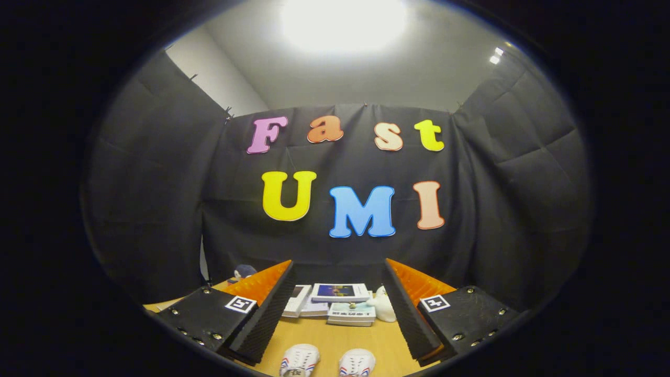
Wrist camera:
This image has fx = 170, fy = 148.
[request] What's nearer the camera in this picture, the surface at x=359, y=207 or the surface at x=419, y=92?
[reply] surface at x=359, y=207
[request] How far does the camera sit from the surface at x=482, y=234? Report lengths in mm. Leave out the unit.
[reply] 664
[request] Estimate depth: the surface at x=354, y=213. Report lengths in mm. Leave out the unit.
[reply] 916
